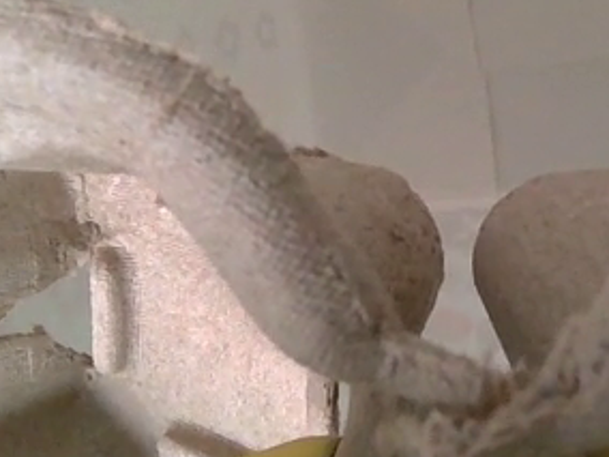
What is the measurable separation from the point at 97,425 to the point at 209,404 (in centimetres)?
2.0

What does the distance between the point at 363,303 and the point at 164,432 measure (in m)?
0.059

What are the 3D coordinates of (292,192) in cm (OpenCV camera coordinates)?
(-0.1, -0.3, 6.7)

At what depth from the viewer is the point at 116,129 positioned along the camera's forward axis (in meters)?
0.069

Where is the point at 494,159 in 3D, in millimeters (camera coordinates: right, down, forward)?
(64, -23, 281)

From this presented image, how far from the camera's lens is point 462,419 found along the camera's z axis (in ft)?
0.216

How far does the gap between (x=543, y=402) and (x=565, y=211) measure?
0.105ft

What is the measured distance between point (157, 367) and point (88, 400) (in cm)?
1.5

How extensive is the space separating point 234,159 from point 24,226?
0.056 metres

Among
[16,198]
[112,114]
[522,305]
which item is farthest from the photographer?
[16,198]

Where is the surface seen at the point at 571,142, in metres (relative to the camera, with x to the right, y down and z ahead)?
(0.088, -0.028, 0.270)

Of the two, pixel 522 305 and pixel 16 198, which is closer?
pixel 522 305

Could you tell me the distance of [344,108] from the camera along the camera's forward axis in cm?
29.7

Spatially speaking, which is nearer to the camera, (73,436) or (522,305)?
(522,305)

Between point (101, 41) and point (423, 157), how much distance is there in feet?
0.761

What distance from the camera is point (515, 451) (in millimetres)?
64

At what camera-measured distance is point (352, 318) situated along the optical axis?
0.221 feet

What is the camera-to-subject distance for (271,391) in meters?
0.108

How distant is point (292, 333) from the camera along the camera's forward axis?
0.068 m

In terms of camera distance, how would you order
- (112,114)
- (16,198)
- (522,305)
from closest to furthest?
(112,114) < (522,305) < (16,198)

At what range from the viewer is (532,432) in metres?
0.064

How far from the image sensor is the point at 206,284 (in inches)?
4.22
